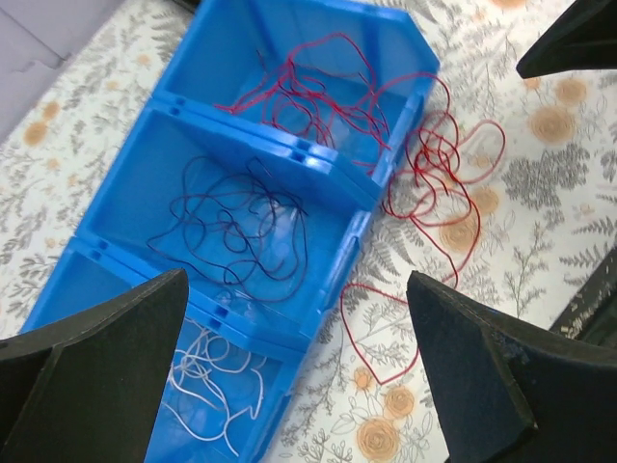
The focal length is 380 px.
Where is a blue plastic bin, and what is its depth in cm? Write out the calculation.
Position in the image: (127, 212)
Opposite edges: (112, 166), (343, 282)
Size in the image = √((343 − 112)² + (282 − 166)²) = 258 px
True size ≈ 24.6 cm
Distance = focal length × true size ÷ size in the image = 380 × 24.6 ÷ 258 = 36.2 cm
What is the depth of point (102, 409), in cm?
8.7
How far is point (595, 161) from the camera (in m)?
0.365
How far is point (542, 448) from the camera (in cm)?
7.1
